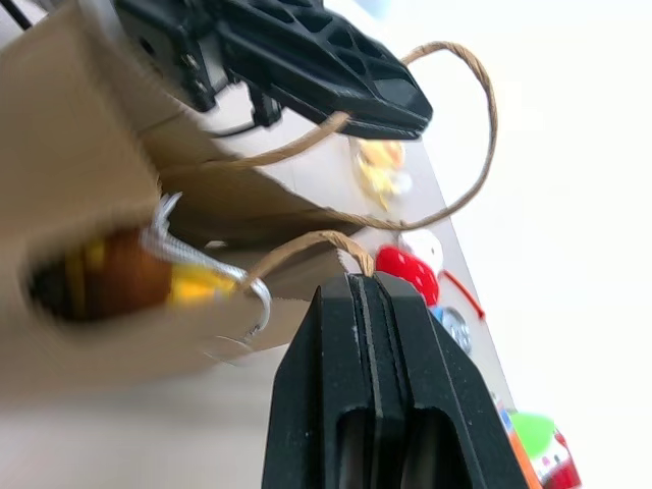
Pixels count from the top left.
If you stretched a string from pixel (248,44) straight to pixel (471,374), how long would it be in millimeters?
Straight line: 102 mm.

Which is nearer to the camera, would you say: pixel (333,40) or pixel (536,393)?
That's pixel (333,40).

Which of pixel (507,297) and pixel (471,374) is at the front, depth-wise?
pixel (471,374)

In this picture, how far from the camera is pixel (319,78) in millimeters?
107 mm.

